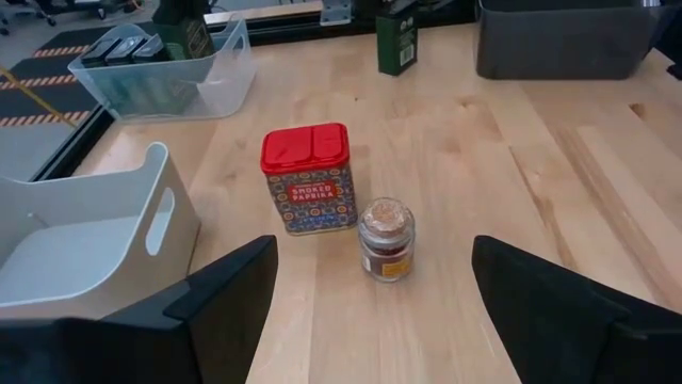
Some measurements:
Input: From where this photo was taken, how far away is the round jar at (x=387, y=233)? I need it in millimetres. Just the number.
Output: 224
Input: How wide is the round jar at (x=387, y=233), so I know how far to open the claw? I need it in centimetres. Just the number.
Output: 3.7
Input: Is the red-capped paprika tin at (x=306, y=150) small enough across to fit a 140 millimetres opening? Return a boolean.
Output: true
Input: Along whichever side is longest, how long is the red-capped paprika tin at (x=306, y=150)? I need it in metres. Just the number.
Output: 0.089
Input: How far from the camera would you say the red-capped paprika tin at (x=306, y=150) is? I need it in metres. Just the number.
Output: 0.251
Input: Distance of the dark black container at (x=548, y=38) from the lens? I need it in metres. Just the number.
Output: 0.381
